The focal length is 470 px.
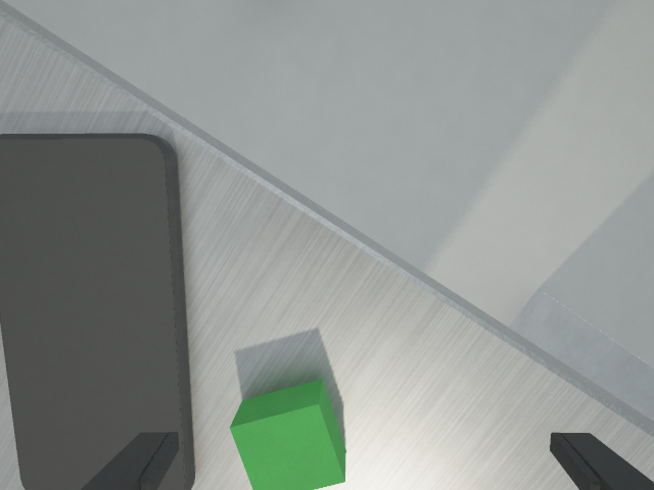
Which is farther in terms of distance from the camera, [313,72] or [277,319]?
[313,72]

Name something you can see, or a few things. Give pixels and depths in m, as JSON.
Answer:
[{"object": "phone", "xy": [92, 303], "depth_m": 0.177}, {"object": "block", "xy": [290, 439], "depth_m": 0.169}]

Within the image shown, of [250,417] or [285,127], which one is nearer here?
[250,417]

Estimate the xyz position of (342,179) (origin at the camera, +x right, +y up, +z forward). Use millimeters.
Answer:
(37, 153, 1088)

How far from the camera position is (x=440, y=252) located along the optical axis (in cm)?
110.5

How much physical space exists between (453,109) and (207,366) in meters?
0.98

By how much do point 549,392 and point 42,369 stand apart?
197mm

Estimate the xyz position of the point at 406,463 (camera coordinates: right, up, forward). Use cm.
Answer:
(3.2, -8.9, 19.0)

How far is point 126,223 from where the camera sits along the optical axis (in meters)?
0.17

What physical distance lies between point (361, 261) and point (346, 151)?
0.93 meters

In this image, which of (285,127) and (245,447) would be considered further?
(285,127)

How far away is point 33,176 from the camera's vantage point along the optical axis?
16.9 centimetres

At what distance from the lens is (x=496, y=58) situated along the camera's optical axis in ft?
3.36

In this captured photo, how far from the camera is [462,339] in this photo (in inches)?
7.07

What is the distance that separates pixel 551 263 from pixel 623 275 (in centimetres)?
16.8

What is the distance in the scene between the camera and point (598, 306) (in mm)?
1107

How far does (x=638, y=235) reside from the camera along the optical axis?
1.07 m

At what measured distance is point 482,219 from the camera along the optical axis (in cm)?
108.6
